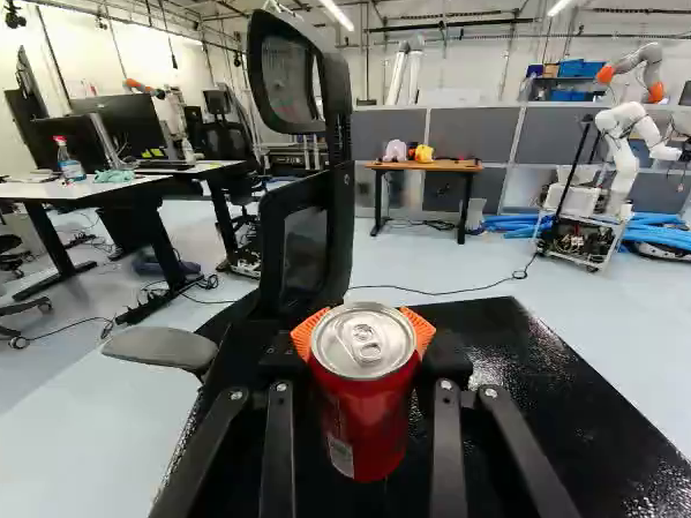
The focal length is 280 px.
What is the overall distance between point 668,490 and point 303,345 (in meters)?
0.327

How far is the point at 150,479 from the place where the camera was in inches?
36.03

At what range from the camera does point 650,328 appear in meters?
1.443

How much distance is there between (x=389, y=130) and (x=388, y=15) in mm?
5262

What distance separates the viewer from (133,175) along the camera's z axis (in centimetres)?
168.0

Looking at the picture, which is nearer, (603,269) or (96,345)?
(96,345)

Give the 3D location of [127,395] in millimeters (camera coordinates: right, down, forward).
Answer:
(-969, 608, 1239)

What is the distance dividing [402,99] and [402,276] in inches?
80.34

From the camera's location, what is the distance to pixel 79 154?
5.319 ft

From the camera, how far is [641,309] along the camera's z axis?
5.234 feet

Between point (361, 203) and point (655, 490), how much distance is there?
10.883 feet

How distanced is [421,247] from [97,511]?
2.513 meters

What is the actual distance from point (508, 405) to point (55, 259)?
3096 mm

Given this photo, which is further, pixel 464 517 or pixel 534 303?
pixel 534 303

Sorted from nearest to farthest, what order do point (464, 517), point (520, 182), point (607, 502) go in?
point (464, 517), point (607, 502), point (520, 182)

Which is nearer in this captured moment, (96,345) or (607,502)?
(607,502)

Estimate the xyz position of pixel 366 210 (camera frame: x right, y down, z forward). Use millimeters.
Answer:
(267, -588, 3409)

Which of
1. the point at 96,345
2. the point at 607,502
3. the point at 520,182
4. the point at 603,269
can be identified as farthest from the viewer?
the point at 520,182

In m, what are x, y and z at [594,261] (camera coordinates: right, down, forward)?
(1.984, 0.016, 2.036)

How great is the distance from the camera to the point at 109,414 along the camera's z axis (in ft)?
3.783

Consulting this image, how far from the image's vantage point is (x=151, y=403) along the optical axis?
1192 millimetres

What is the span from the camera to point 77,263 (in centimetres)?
250.2

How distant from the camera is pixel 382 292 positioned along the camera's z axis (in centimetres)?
195.9
